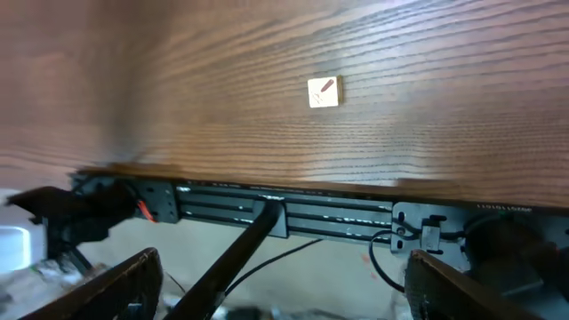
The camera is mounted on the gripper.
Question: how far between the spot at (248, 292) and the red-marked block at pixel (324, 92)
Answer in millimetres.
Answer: 1637 millimetres.

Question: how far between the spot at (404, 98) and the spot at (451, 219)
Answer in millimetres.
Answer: 128 millimetres.

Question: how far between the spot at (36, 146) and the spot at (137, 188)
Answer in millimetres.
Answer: 289 millimetres.

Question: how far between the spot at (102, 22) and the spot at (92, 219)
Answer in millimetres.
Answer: 281 millimetres.

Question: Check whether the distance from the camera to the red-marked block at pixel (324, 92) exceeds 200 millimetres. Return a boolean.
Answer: True

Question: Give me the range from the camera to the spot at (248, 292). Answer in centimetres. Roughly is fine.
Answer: 168 centimetres.

